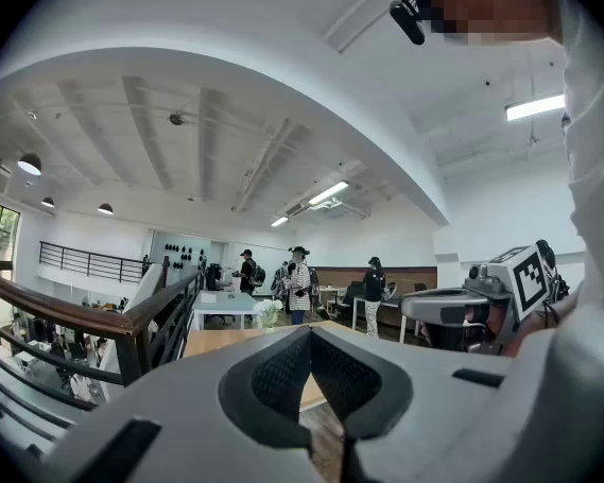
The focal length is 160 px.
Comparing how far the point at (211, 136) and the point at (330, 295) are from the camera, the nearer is the point at (211, 136).
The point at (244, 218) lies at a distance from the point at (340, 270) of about 4.18 m.
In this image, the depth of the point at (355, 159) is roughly 2.87 m.
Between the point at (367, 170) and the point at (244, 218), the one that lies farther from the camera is the point at (244, 218).
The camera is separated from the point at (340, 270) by 4.75 m.
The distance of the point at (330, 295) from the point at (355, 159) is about 3.78 m.
